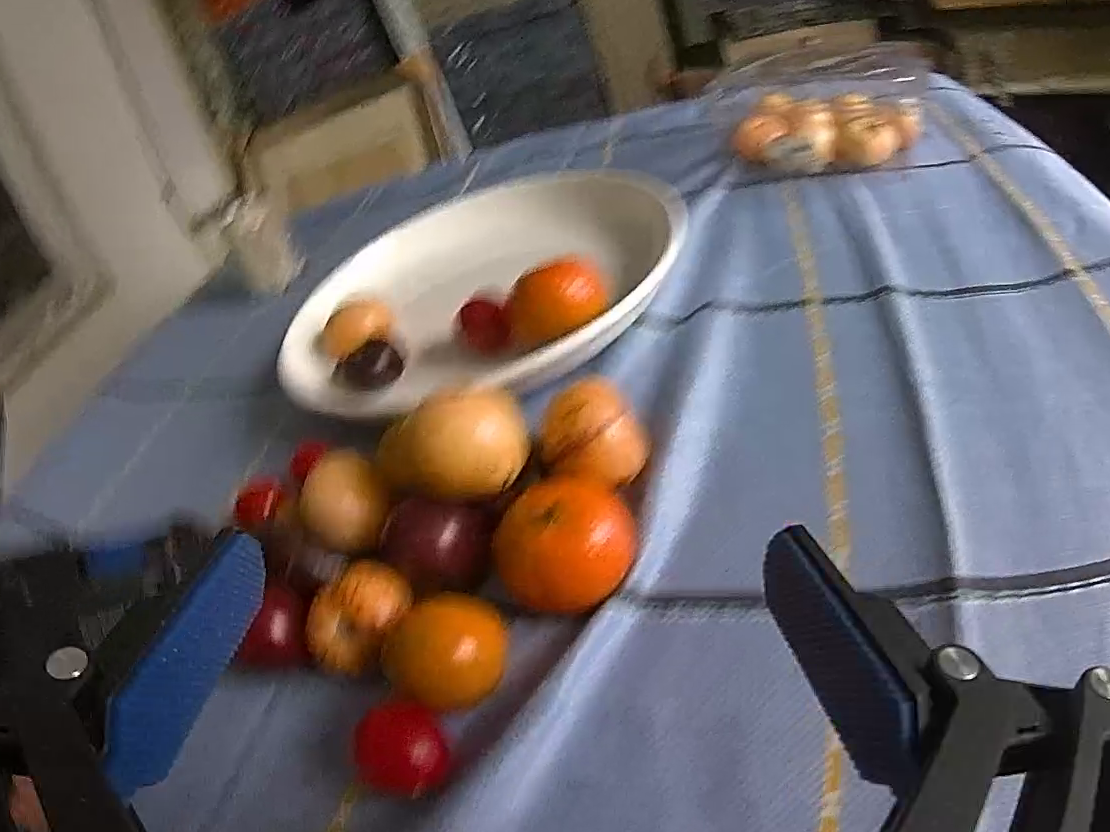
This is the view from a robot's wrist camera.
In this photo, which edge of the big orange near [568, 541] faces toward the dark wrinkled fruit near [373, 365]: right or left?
Left
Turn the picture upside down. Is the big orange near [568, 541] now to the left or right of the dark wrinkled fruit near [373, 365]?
Left
